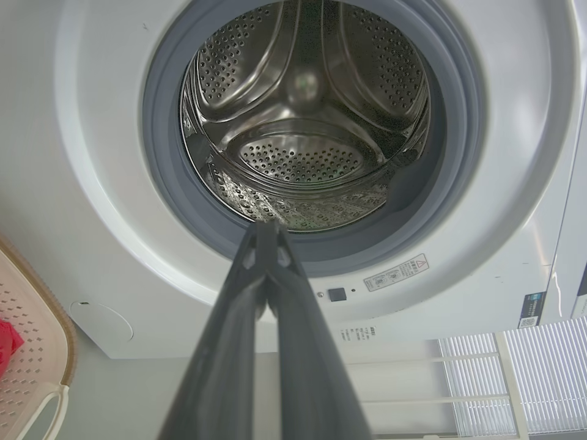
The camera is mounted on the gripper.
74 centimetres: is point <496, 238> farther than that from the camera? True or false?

false

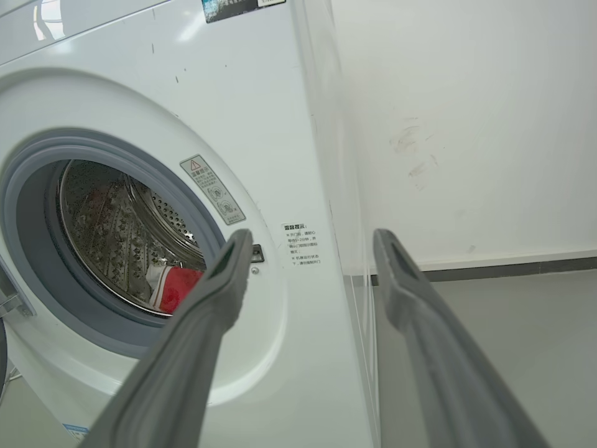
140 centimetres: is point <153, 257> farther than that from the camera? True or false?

false

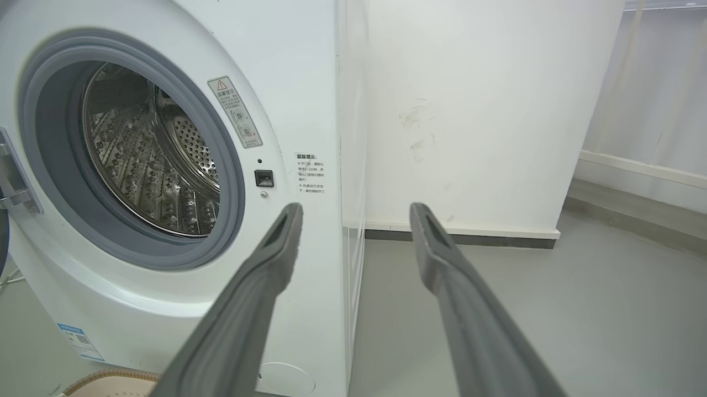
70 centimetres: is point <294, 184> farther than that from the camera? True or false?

false

